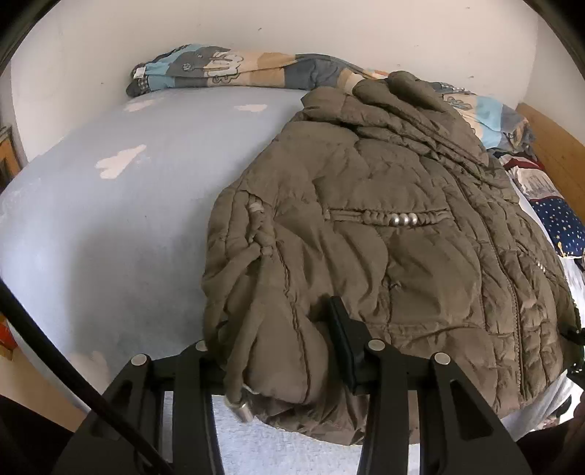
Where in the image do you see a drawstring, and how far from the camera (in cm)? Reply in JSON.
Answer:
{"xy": [238, 365], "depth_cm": 7.0}

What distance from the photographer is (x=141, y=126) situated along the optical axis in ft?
1.121

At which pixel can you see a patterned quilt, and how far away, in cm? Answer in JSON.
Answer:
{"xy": [227, 69], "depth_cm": 55.1}

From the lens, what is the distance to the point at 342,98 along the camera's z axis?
309 mm

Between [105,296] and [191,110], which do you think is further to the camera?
[191,110]

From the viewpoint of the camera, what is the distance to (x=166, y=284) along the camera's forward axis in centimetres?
14.4

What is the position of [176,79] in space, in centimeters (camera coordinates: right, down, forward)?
(-40.4, -58.1, 55.4)

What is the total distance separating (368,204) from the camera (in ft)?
0.565

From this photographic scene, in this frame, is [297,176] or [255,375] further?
[297,176]

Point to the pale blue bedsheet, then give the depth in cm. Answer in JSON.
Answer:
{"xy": [121, 219], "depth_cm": 17.9}

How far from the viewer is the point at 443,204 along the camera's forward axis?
0.628 feet

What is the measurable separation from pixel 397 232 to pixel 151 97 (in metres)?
0.826

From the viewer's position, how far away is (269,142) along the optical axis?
299 millimetres

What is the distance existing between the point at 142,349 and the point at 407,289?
178 millimetres

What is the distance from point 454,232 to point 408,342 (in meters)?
0.115

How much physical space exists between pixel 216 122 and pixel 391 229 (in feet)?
1.147

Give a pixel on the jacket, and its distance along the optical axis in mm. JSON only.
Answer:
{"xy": [384, 234], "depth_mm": 161}

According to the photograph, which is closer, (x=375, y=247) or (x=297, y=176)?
(x=375, y=247)

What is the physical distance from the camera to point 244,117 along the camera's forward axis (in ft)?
1.228

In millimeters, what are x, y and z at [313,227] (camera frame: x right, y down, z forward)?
(14, -11, 142)

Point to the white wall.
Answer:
[329, 33]

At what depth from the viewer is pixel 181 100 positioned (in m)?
0.471
